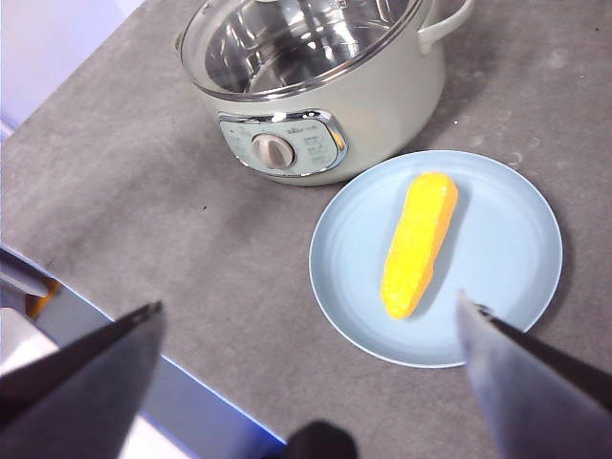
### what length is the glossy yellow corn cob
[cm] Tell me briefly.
Estimated 12.7 cm.

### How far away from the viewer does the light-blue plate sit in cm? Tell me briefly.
Close to 35.1 cm.

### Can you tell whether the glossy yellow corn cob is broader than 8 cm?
no

